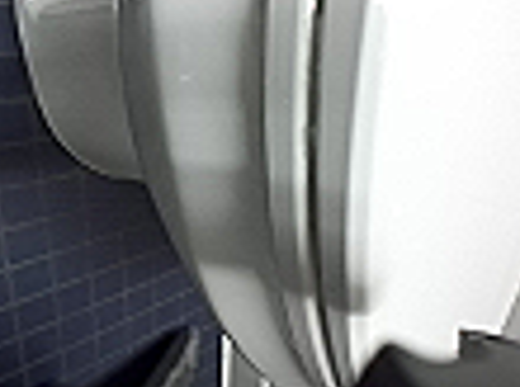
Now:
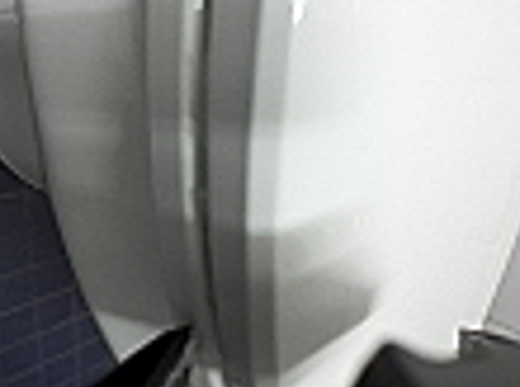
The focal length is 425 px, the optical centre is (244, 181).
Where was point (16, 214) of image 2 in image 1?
[74, 193]
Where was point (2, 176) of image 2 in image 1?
[61, 157]
